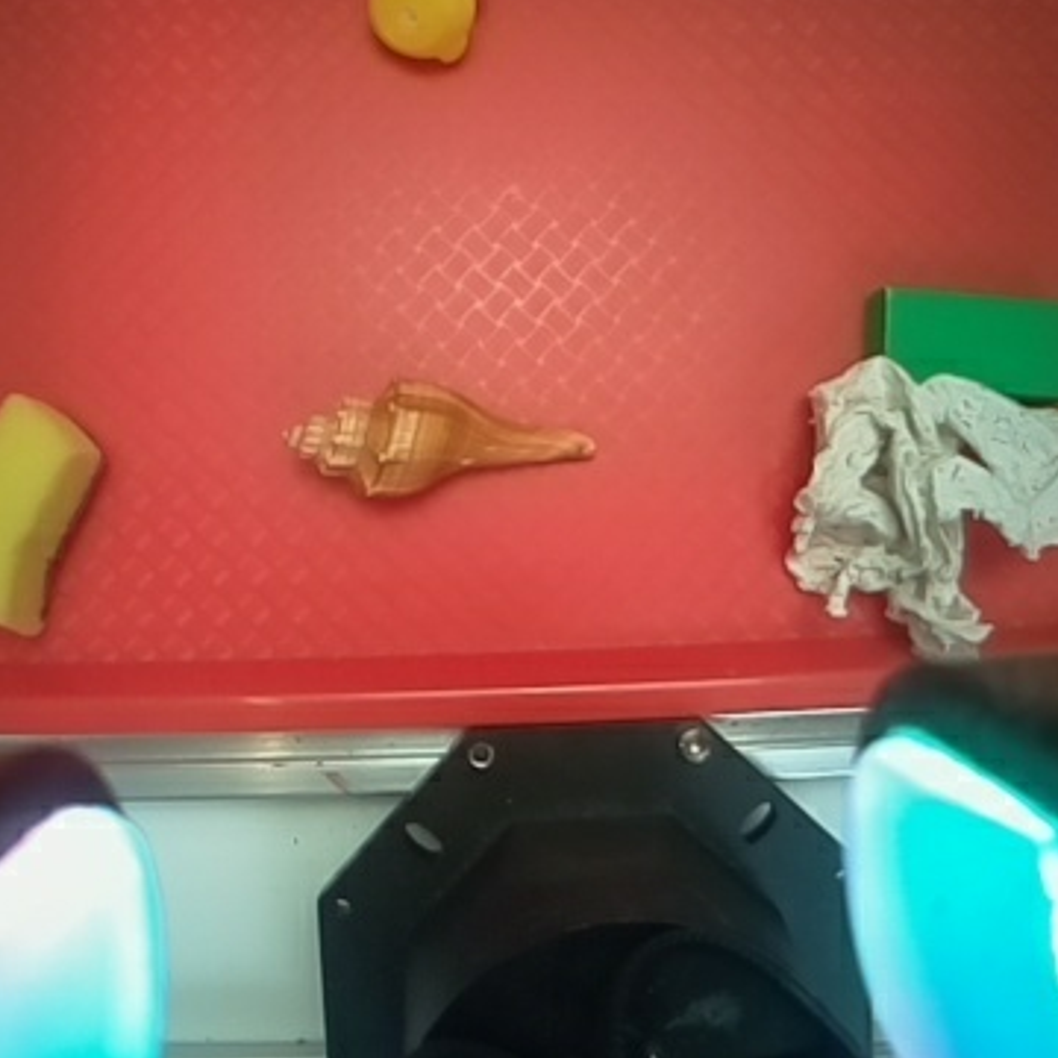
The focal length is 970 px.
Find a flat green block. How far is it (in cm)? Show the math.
Position in the image: (971, 345)
Endpoints: (974, 381), (982, 293)
Size in pixels = √((982 − 974)² + (381 − 293)²) = 88 px
Physical size ≈ 2.7 cm
Depth = focal length × physical size / size in pixels = 970 × 2.7 / 88 = 29.8 cm
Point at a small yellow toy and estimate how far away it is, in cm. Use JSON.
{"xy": [427, 4], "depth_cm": 28.4}
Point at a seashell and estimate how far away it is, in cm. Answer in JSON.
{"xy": [418, 445], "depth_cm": 27.0}
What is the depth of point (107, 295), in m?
0.295
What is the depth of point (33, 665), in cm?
28.3
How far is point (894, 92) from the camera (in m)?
0.303
